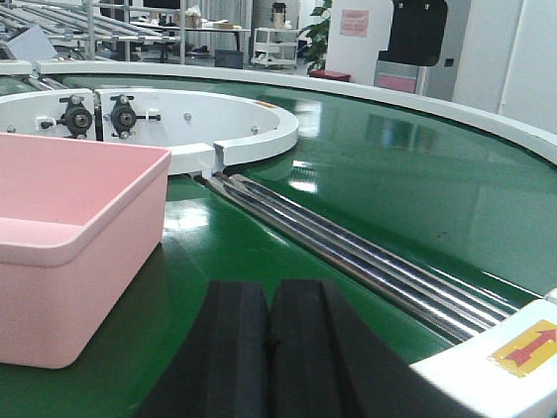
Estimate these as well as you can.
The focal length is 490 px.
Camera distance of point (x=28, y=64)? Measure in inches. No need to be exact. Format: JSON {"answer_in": 57}
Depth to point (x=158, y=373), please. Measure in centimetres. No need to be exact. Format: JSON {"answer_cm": 34}
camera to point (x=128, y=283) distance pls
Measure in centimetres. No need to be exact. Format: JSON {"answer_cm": 43}
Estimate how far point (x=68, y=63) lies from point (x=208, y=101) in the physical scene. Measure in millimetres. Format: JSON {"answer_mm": 610}
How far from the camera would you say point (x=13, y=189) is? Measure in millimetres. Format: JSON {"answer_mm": 536}
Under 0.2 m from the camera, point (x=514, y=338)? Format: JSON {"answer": false}
